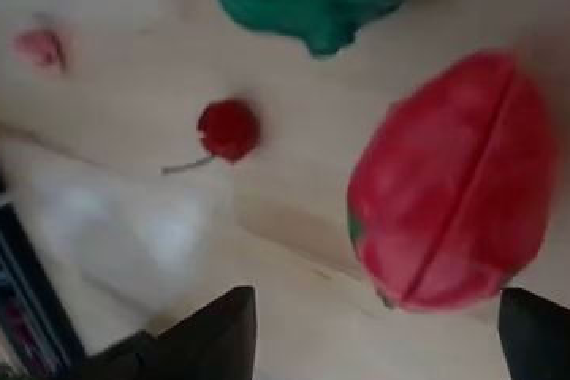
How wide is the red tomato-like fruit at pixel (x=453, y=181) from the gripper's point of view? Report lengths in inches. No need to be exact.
approx. 2 in
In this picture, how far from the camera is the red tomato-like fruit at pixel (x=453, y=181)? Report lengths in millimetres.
approx. 103 mm
